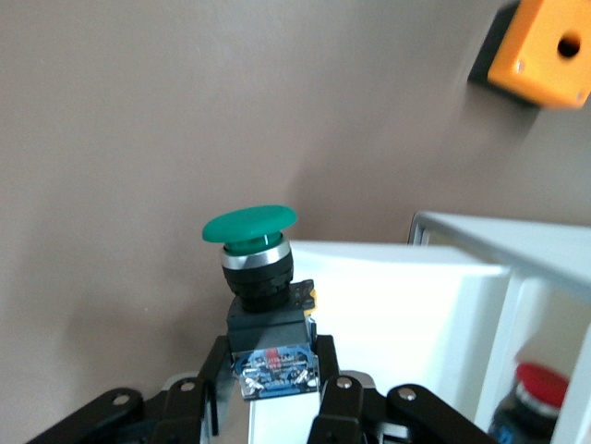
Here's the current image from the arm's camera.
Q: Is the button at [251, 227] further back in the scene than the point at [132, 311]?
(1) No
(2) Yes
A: 1
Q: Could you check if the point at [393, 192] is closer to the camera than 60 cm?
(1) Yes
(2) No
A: 1
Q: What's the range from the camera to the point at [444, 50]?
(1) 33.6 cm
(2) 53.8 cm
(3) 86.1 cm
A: 1
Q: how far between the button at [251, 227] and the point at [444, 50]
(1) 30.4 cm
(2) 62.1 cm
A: 1
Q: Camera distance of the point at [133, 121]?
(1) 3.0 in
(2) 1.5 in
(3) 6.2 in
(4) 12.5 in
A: 4
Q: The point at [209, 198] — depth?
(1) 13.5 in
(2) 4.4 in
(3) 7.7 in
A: 1
